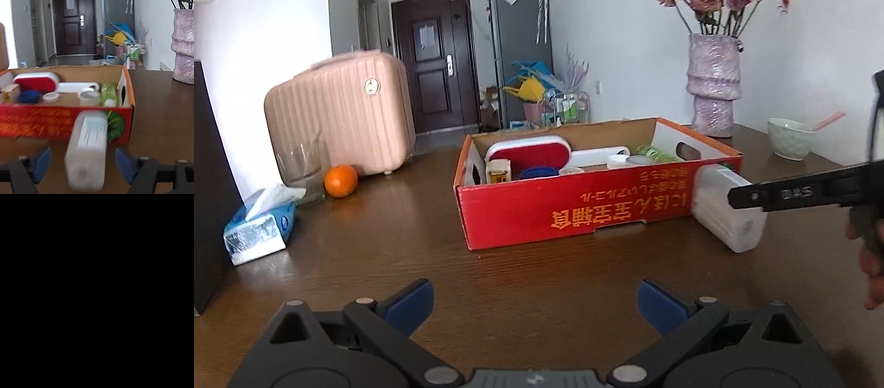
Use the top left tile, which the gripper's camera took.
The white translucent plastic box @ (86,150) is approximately 4 centimeters in width.
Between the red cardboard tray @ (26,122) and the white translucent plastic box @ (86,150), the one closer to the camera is the white translucent plastic box.
